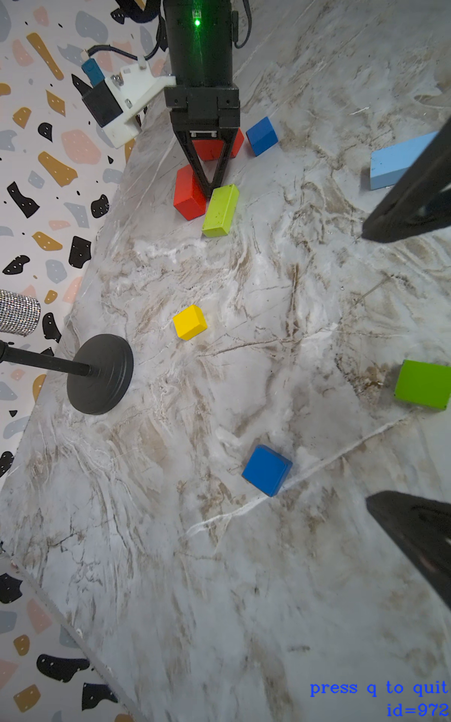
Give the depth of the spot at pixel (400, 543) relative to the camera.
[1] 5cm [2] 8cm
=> [2]
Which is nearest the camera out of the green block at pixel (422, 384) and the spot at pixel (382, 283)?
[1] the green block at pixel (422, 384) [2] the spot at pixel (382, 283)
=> [1]
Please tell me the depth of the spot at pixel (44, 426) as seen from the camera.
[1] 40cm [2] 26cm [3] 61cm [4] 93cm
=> [1]
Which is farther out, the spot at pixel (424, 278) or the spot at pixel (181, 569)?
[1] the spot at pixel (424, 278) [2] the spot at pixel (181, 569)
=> [2]
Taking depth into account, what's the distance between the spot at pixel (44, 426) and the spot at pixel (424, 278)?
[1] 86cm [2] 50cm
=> [2]
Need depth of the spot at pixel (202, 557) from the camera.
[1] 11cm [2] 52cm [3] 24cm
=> [3]
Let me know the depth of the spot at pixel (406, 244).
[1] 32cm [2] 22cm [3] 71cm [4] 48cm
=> [2]
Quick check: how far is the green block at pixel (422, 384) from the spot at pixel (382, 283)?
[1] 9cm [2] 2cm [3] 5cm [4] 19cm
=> [1]
